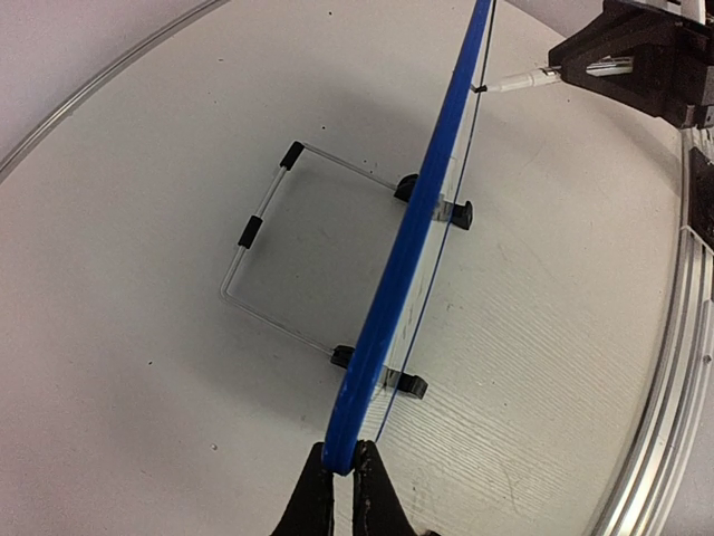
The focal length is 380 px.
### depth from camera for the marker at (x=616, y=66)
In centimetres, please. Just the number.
17.4

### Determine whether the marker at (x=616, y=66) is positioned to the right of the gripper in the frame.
yes

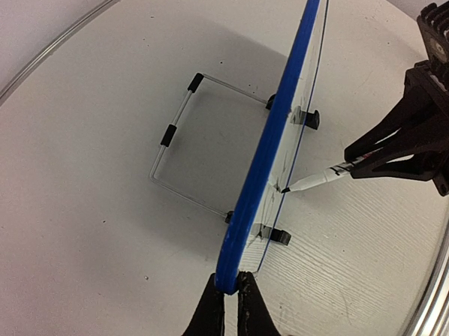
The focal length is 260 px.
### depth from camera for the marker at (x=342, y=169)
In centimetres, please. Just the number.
18.0

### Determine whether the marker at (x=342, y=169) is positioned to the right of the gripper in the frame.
yes

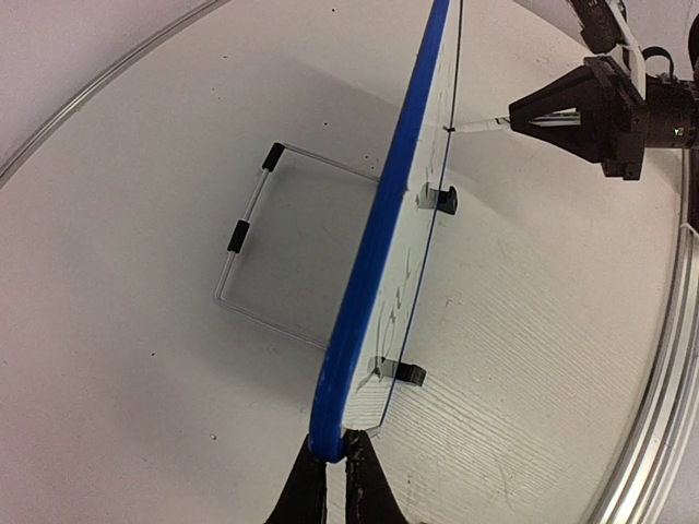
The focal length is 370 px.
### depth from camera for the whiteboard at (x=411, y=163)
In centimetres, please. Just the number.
8.2

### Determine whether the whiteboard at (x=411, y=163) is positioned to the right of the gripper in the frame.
yes

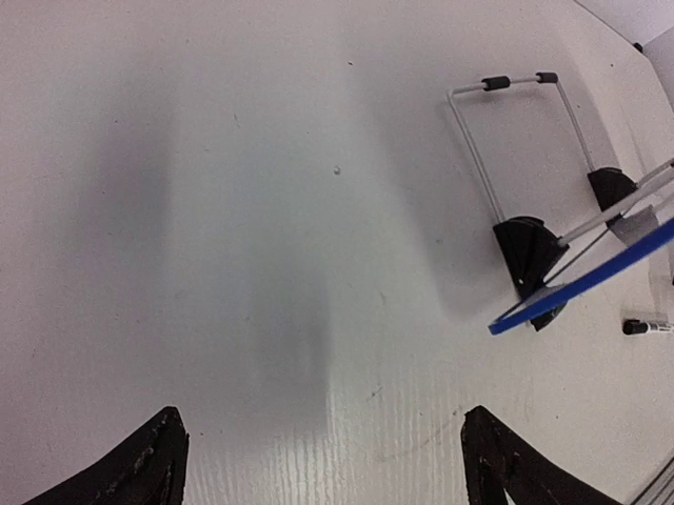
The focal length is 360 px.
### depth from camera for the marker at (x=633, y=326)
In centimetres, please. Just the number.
25.0

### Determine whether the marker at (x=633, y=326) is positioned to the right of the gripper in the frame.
yes

